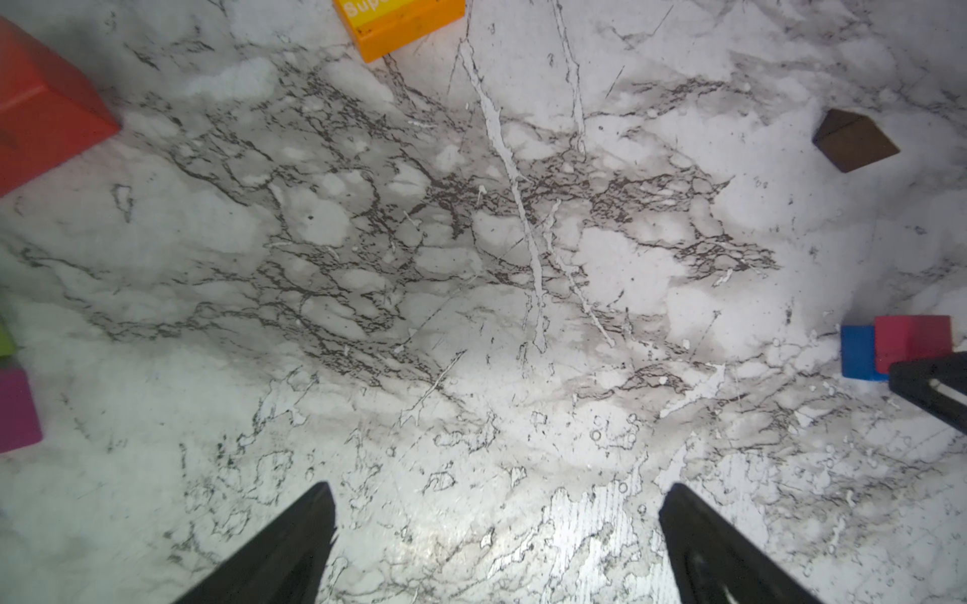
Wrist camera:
the 3d offset from hand to the orange block at [398, 20] in hand frame
Reply in plain English. 4.4 cm left, 13.0 cm up and 13.8 cm forward in the gripper frame.
I'm teleoperating. How do I nudge the gripper in its own frame to get to the dark brown block at [855, 139]? Answer in a sentence. Shift 20.7 cm right, 8.3 cm up and 15.1 cm forward.
